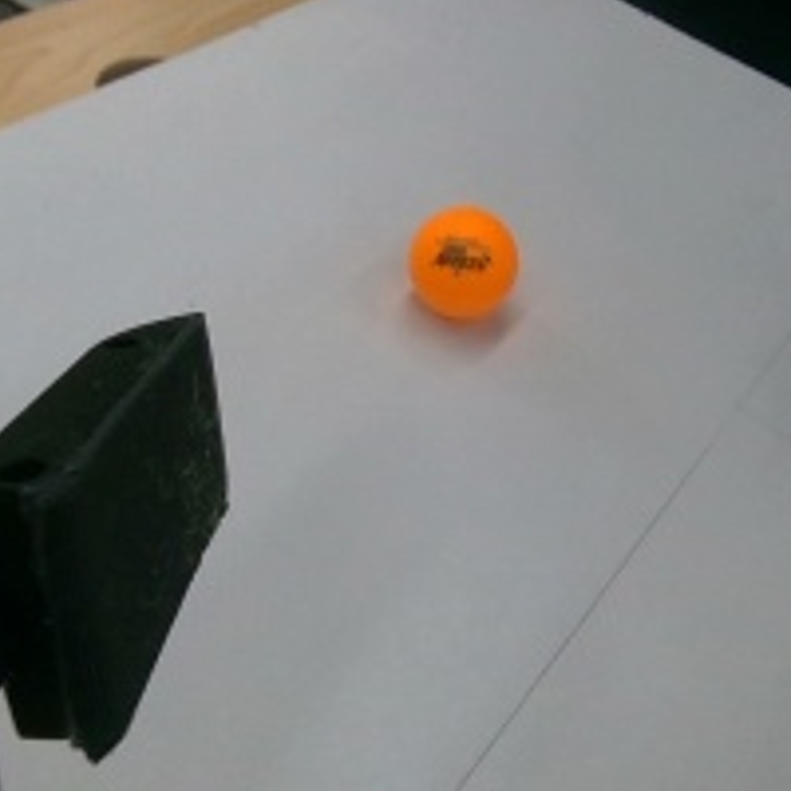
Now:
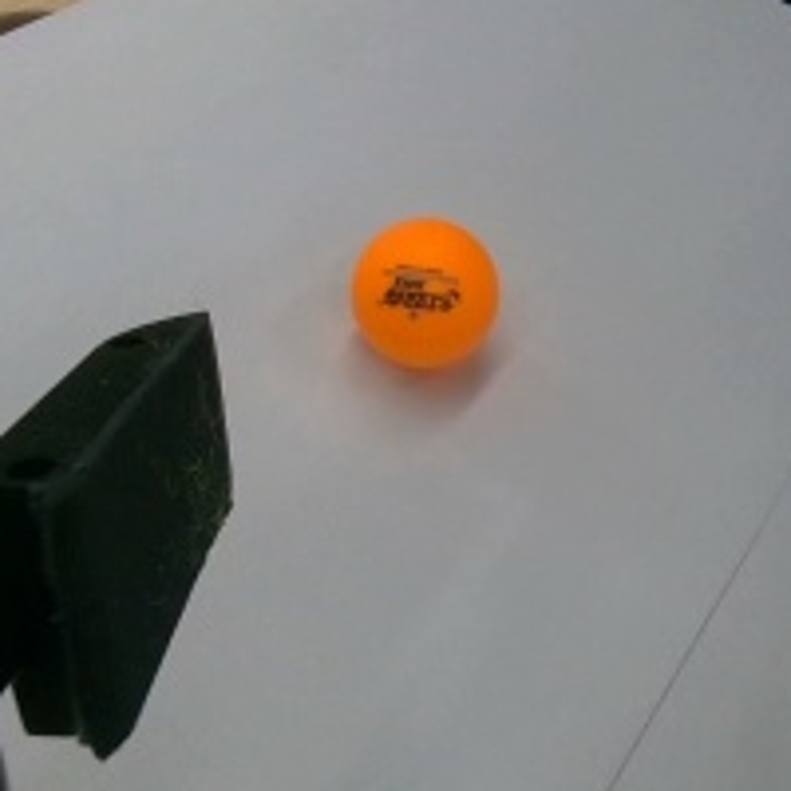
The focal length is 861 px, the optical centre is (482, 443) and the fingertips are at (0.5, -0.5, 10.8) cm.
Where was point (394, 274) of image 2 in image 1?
[444, 242]
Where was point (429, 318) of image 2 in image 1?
[468, 276]
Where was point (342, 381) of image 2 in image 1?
[396, 328]
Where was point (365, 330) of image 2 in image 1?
[419, 286]
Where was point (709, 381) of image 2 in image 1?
[681, 339]
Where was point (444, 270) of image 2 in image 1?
[480, 241]
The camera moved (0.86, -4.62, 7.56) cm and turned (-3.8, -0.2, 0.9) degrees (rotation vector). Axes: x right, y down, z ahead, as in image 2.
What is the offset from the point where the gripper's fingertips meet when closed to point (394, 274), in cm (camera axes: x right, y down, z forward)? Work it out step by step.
Same point in image 1: (444, 242)
Lens distortion: small
Without the rotation = (444, 242) rotated by (3.8, 0.2, -0.9) degrees = (443, 181)
Parallax in y = 181 − 274 = -93 px
Pixels from centre = 181 − 443 = -262 px
Depth = (focal length × move down − pixels from centre × move ahead) / parallax = (861 × (-4.62) − (-262) × 7.56) / (-93) = (-3977.82 − (-1980.72)) / (-93) = -1997.1 / (-93) = 21.5 cm
Right of the camera = (x − centre x) × depth / focal length = (394 − 482) × 21.5 / 861 = -2.2 cm
Down from the camera = (y − centre y) × depth / focal length = (274 − 443) × 21.5 / 861 = -4.2 cm
From the fingertips = (right, down, depth) − fingertips = (-2.2, -4.2, 21.5) − (0.5, -0.5, 10.8) = (-2.7, -3.7, 10.7) cm
If I closed now, would that point be between the fingertips? no
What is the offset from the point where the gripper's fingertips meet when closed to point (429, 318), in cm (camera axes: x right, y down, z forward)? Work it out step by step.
Same point in image 1: (468, 276)
Lens distortion: small
Without the rotation = (468, 276) rotated by (3.8, 0.2, -0.9) degrees = (468, 216)
Parallax in y = 216 − 318 = -102 px
Pixels from centre = 216 − 443 = -227 px
Depth = (focal length × move down − pixels from centre × move ahead) / parallax = (861 × (-4.62) − (-227) × 7.56) / (-102) = (-3977.82 − (-1716.12)) / (-102) = -2261.7 / (-102) = 22.2 cm
Right of the camera = (x − centre x) × depth / focal length = (429 − 482) × 22.2 / 861 = -1.4 cm
Down from the camera = (y − centre y) × depth / focal length = (318 − 443) × 22.2 / 861 = -3.2 cm
From the fingertips = (right, down, depth) − fingertips = (-1.4, -3.2, 22.2) − (0.5, -0.5, 10.8) = (-1.9, -2.7, 11.4) cm
If I closed now, would that point be between the fingertips? no
